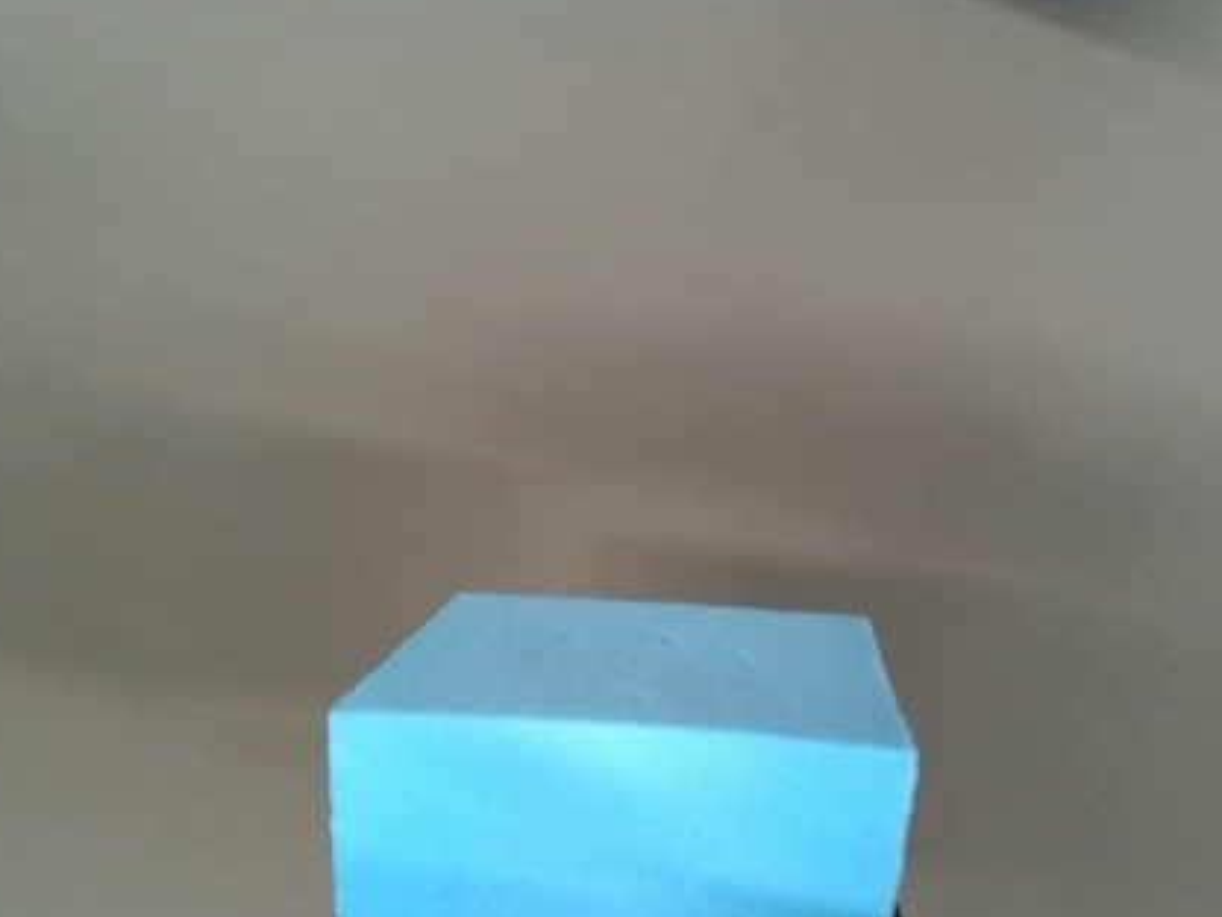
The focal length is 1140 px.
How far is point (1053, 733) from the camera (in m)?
0.29
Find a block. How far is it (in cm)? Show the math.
Location: (621, 818)
Opposite edges: (339, 905), (894, 905)
Apparent size = 894 − 339 = 555 px
True size ≈ 6.1 cm
Depth = focal length × true size / apparent size = 1140 × 6.1 / 555 = 12.5 cm
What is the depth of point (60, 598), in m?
0.27
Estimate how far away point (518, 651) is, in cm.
14.7
